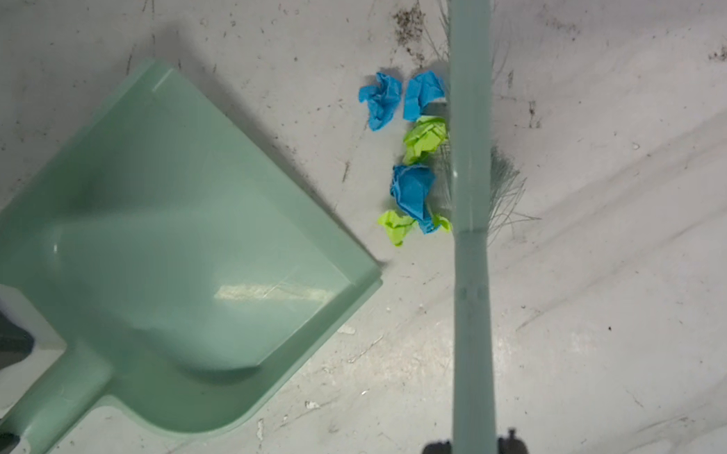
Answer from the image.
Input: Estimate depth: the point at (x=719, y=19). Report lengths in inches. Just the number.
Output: 7.5
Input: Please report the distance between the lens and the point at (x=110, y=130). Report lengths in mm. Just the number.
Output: 265
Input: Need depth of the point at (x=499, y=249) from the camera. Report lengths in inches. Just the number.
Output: 9.4
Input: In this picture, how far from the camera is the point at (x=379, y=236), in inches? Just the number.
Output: 9.9
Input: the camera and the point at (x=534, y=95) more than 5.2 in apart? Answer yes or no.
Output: yes
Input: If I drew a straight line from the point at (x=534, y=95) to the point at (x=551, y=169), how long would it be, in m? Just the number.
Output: 0.036
